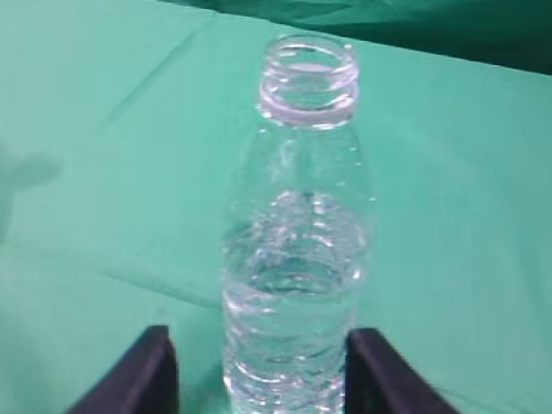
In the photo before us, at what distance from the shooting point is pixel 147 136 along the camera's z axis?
17.97 inches

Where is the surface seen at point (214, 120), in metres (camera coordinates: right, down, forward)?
(-0.047, -0.066, 0.473)

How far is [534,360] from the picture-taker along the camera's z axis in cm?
31.6

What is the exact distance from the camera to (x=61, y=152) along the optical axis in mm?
438

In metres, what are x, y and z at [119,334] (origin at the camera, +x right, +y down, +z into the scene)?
(-0.080, 0.065, 0.324)

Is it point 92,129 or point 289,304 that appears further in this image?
point 92,129

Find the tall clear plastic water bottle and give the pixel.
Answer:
[294,268]

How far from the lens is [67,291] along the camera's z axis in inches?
13.56

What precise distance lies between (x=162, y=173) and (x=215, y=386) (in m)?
0.17

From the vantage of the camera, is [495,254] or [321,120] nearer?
[321,120]

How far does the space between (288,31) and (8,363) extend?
15.92 inches

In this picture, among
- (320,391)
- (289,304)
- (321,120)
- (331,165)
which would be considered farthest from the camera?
(331,165)

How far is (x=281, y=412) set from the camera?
262 mm

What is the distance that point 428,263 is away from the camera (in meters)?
0.37

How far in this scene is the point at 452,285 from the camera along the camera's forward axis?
1.159 feet

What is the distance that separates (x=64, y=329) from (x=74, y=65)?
281mm

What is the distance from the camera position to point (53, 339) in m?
0.32

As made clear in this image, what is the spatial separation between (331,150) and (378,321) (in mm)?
156
